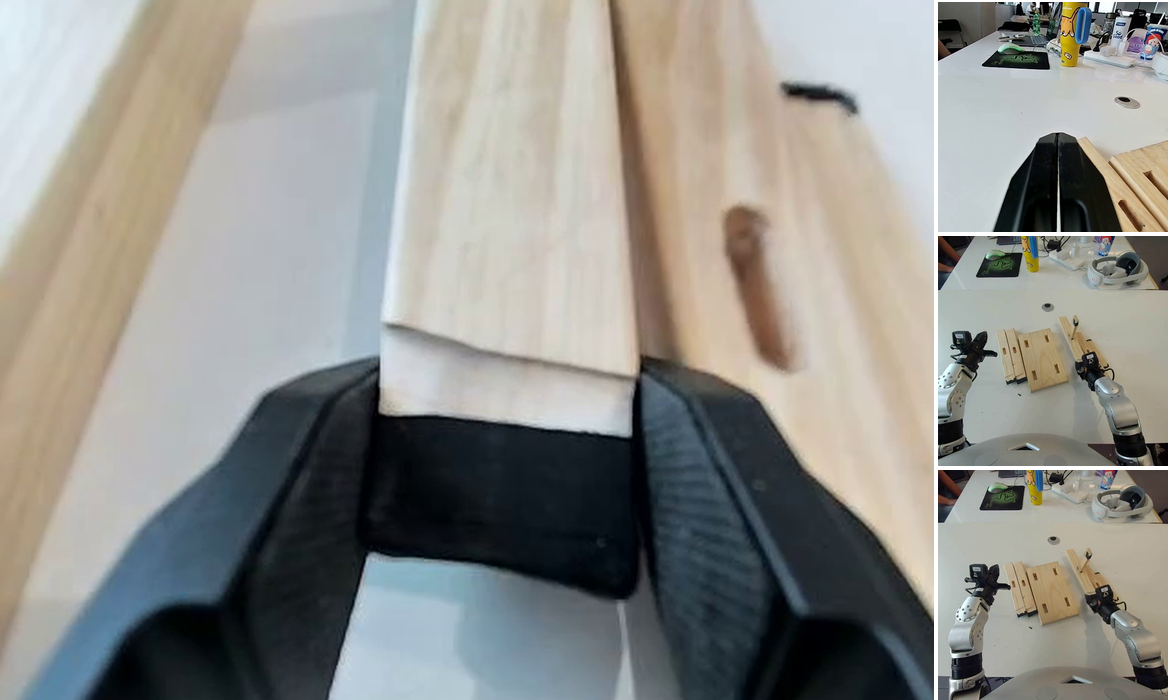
How much distance separates the camera from the surface at 104,414? Answer in cm. Reply in plain English. -> The camera depth at the surface at 104,414 is 10.2 cm.
How far does the camera sit from the surface at 717,115? Answer in cm. Reply in plain English. -> From where the picture was taken, the surface at 717,115 is about 12.6 cm away.
How far into the scene is the wooden leg at pixel 515,163, counting from the camera? Answer in cm. Reply in plain English. -> The estimated depth of the wooden leg at pixel 515,163 from the camera is 9.9 cm.
distance camera the surface at 470,228
Answer in cm. Reply in plain English. -> Along the camera's viewing axis, the surface at 470,228 is 9.3 cm out.
Relative to the surface at 333,431, how far back does the surface at 280,340 sit? Answer in cm. Reply in plain English. -> In this image, the surface at 280,340 is behind the surface at 333,431 by roughly 3.8 cm.
The surface at 666,285 is how far from the camera? Answer in cm. Reply in plain English. -> The camera depth at the surface at 666,285 is 10.9 cm.
